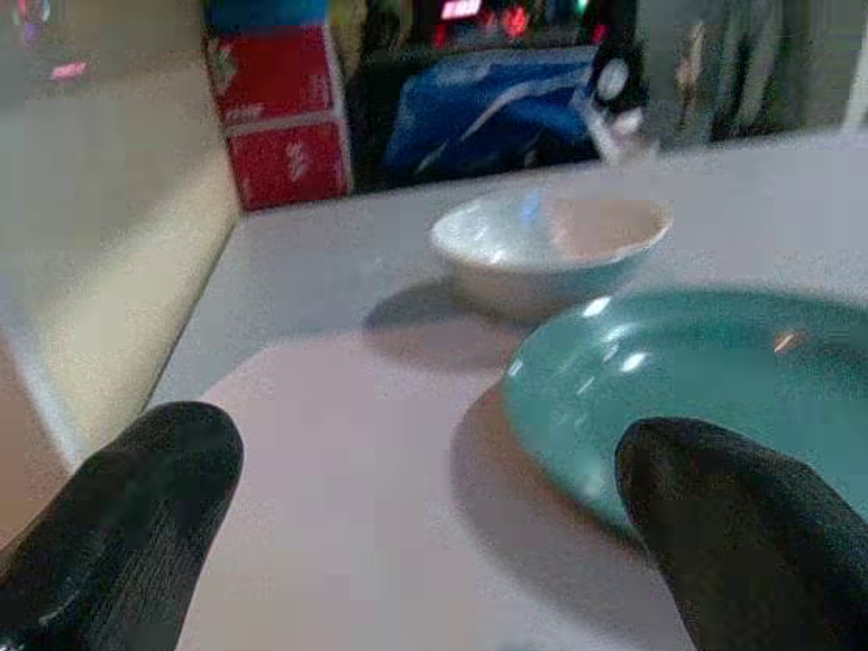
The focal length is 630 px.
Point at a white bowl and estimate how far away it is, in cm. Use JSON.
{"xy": [490, 242], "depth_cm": 49.6}
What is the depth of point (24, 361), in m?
0.309
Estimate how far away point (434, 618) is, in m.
0.245
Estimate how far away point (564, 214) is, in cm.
49.1
